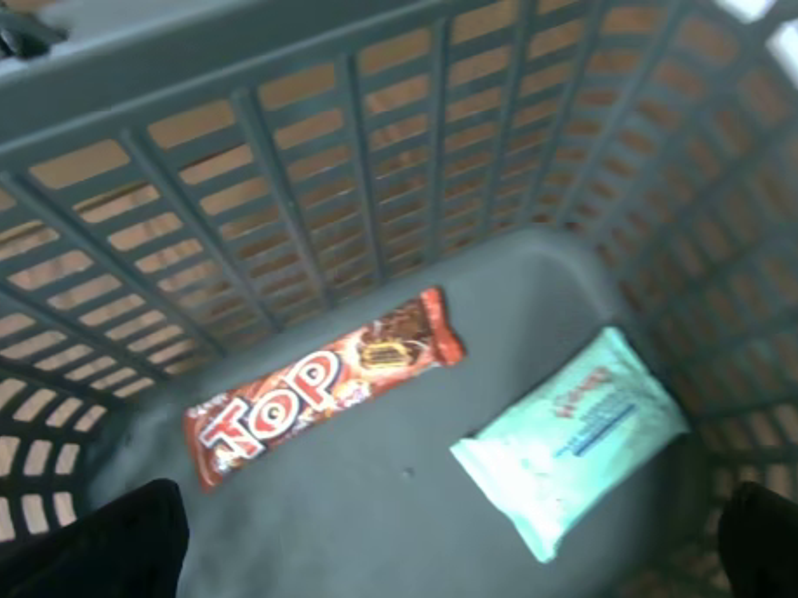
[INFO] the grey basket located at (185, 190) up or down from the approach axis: up
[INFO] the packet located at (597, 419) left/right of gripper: right
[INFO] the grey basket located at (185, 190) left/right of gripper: left
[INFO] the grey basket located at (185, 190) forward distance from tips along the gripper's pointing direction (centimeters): 13
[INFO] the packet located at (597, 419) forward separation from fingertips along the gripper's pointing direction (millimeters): 215
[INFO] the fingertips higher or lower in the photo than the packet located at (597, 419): lower
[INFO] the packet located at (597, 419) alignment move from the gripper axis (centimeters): 9 to the right and 14 down
